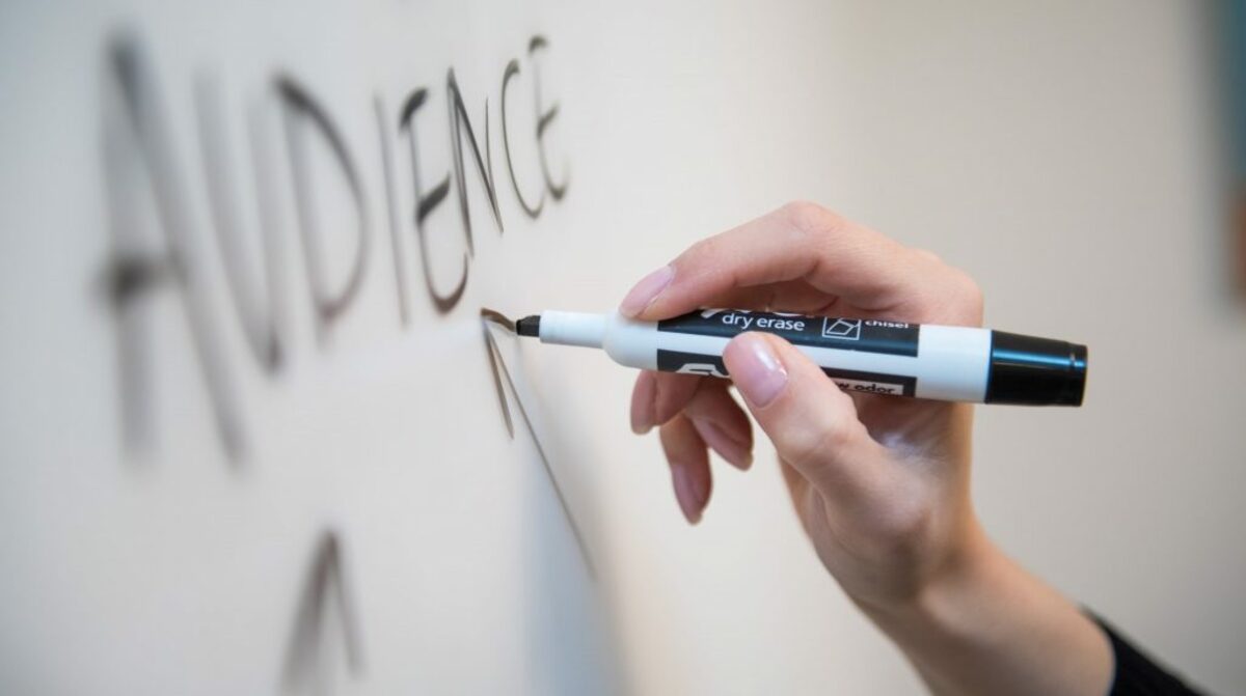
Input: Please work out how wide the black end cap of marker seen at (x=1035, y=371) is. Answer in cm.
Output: 1.4 cm
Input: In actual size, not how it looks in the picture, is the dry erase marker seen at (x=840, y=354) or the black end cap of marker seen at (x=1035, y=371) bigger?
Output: The dry erase marker
